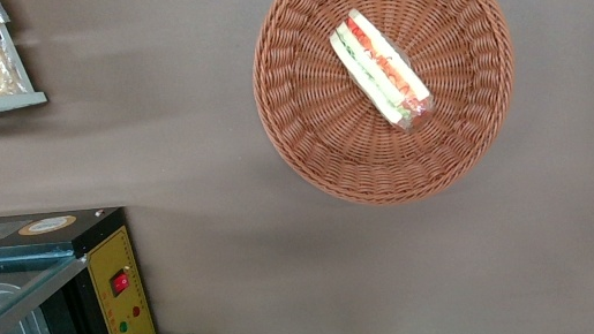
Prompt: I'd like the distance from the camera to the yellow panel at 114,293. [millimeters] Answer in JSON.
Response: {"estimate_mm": 567}

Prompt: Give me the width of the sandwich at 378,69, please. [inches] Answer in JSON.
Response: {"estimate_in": 2}

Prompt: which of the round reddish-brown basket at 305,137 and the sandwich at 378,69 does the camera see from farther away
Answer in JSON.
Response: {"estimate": "round reddish-brown basket"}

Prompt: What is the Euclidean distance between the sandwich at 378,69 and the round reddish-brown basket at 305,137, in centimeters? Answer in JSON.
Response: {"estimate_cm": 14}

